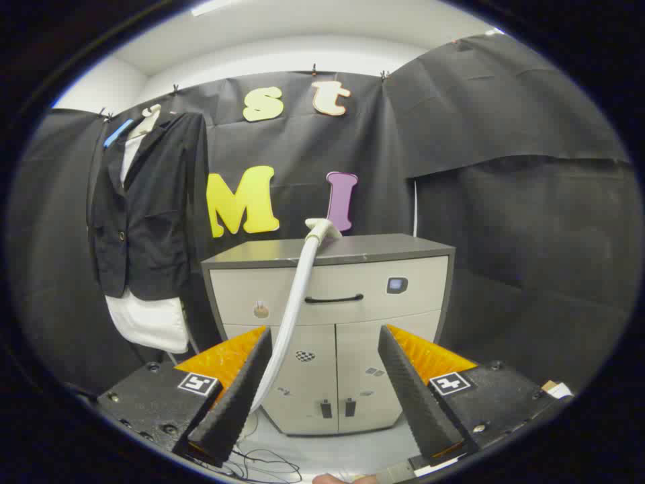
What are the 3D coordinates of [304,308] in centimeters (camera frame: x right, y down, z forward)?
(-3.7, 15.5, 41.8)

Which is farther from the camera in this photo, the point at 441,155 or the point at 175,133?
the point at 441,155

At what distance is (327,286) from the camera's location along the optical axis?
1.357 feet

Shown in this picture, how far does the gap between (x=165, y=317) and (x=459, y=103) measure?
1.19m

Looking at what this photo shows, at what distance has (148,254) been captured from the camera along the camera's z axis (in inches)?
16.45

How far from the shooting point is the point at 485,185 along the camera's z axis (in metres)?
0.53

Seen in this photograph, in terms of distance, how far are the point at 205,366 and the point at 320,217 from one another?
898 mm

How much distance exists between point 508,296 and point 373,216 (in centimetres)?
71.8

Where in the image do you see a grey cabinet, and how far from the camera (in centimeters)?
(363, 250), 44.1 centimeters

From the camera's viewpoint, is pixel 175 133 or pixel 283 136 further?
pixel 283 136

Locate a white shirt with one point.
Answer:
(151,323)

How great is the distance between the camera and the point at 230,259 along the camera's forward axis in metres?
0.42

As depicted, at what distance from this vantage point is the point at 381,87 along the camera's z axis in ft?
2.80

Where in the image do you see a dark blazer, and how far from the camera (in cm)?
(151, 208), 42.2 cm

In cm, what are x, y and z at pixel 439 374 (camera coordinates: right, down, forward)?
(5.6, 7.3, 7.3)

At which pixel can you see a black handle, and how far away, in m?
[334, 298], 0.419 m

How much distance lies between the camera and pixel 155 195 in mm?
424

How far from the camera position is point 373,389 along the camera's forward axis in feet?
1.55

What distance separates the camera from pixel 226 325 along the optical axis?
42.0 centimetres

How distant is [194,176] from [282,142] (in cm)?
52.5

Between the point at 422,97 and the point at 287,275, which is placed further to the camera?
the point at 422,97
